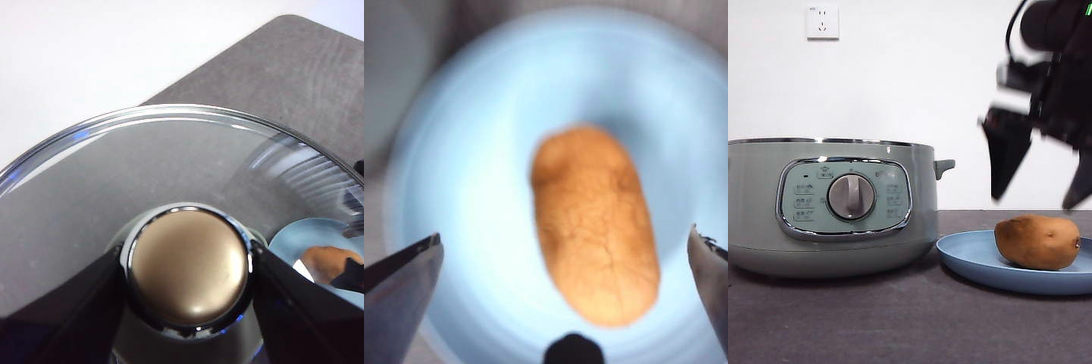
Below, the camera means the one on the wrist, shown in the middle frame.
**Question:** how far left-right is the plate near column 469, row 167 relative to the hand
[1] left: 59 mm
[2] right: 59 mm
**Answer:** [1] left: 59 mm

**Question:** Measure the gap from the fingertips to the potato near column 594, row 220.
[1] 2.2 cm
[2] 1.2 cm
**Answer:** [1] 2.2 cm

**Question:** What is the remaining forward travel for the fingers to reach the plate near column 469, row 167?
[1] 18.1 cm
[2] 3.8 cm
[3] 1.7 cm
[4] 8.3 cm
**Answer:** [4] 8.3 cm

